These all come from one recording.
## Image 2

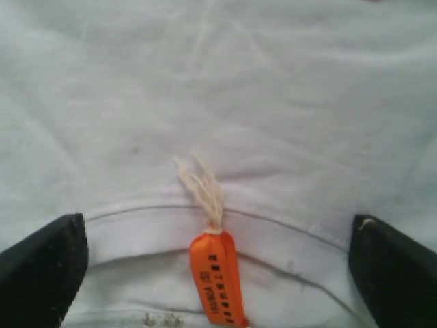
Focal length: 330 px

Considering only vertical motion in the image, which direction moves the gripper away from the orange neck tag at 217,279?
Up.
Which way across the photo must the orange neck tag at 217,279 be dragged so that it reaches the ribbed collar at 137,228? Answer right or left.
Left.
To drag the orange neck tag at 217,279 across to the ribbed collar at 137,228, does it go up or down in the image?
Up.
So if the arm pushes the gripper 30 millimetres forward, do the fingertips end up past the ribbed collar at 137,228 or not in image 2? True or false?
True.
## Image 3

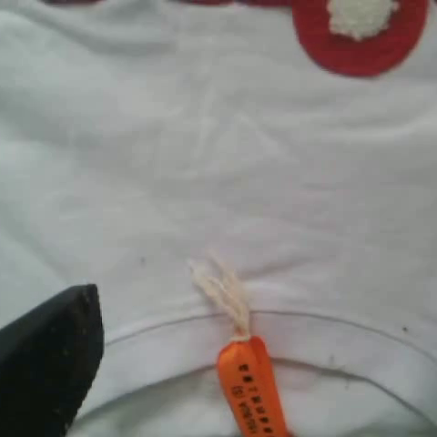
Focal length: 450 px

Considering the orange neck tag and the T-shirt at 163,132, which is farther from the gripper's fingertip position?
The T-shirt.
